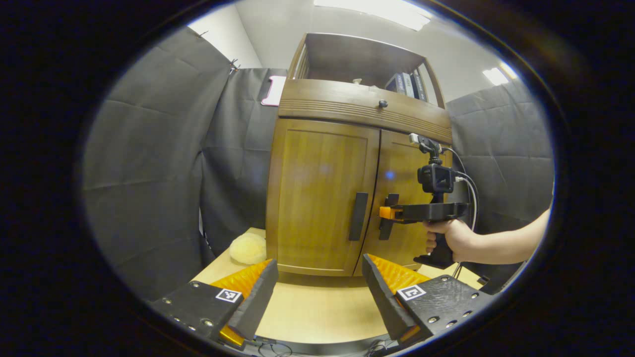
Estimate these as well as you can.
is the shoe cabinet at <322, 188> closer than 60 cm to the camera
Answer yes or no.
Yes

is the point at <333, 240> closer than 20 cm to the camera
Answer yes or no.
No

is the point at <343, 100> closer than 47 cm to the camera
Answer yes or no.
Yes

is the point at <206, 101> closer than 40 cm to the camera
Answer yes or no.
No

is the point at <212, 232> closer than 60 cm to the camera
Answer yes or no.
No

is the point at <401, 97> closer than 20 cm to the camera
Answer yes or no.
No

